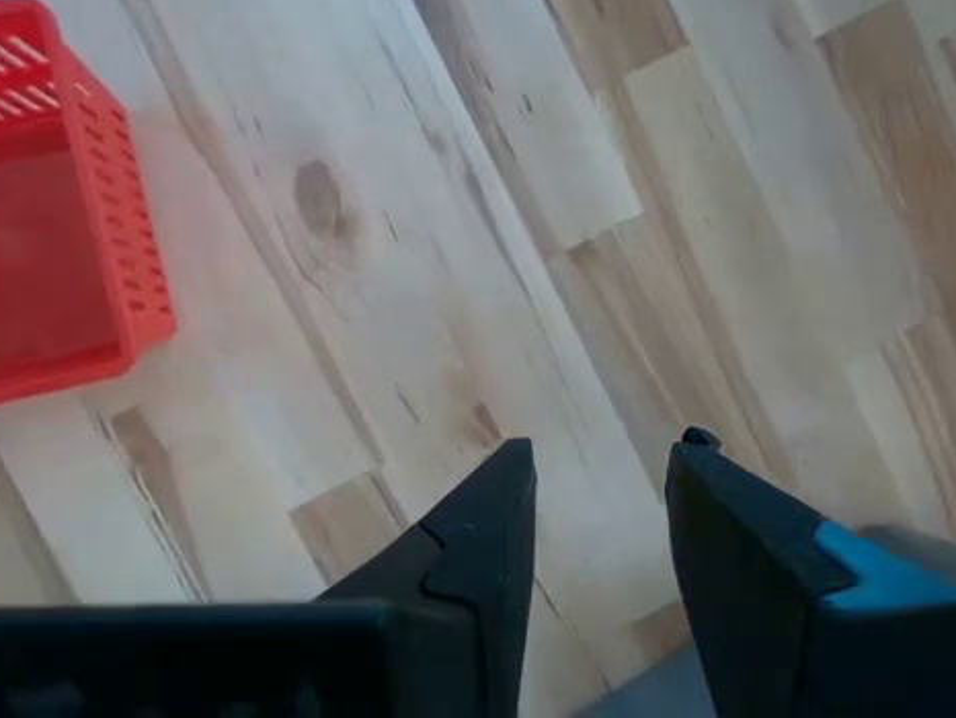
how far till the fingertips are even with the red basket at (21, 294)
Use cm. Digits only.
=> 14.2
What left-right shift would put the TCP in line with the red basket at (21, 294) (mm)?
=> left by 206
